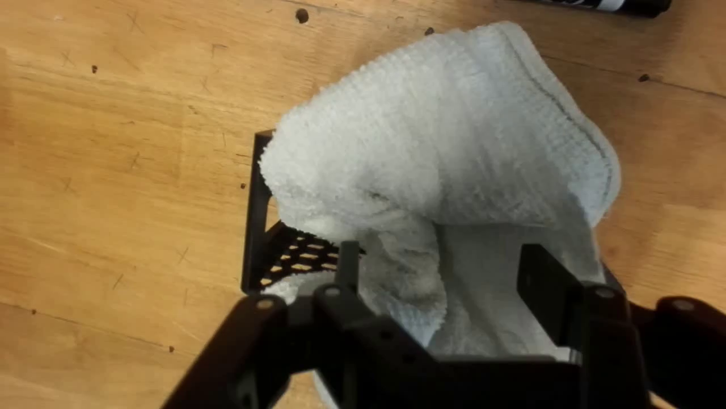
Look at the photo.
Operator: Where along the depth axis is the spot at (37, 65), counting from the camera in cm?
Robot: 32.6
Operator: Which is further into the scene, the spot at (322, 277) or the spot at (186, 80)?
Robot: spot at (186, 80)
Operator: How far is the spot at (37, 65) located from the spot at (134, 292) in cm?
Robot: 19.7
